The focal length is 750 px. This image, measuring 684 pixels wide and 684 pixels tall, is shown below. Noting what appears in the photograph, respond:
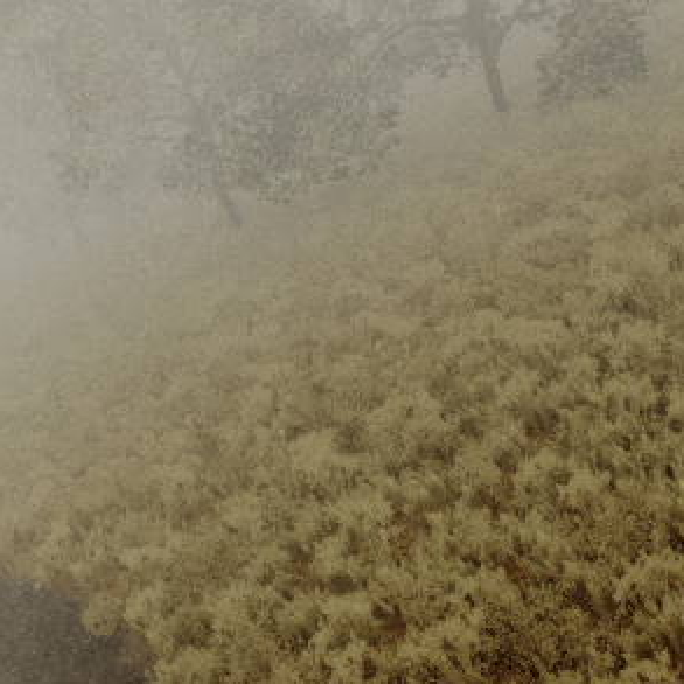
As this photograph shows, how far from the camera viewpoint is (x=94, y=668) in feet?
23.5

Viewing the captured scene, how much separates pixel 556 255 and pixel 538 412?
434 cm

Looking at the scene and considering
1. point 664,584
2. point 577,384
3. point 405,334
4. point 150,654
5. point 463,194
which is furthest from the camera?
point 463,194

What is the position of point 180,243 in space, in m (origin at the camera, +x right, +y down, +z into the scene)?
(-5.72, -3.47, 25.43)

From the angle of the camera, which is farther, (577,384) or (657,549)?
(577,384)

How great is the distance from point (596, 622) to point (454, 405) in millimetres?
3275

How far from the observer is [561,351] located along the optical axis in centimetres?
919

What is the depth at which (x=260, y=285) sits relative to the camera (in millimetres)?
16122

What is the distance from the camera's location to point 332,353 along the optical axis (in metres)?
11.4

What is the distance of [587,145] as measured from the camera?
16454 mm

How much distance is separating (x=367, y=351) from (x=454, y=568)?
515 cm

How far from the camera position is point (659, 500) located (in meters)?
6.26

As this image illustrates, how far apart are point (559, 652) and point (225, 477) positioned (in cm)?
438

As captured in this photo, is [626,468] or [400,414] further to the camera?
[400,414]

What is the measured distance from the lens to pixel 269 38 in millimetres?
20009

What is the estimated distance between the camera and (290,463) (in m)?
8.73

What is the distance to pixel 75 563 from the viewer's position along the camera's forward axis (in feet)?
27.5

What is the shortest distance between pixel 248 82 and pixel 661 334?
1772 cm

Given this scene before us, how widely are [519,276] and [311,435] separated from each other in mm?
4395

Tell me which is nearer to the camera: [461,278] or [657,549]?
[657,549]

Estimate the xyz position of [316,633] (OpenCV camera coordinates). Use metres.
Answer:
(-0.27, 2.26, 6.16)

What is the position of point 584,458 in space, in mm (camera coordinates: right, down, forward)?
(2023, 983, 7307)

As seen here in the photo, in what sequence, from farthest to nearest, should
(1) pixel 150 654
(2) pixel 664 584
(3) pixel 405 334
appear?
(3) pixel 405 334 > (1) pixel 150 654 > (2) pixel 664 584
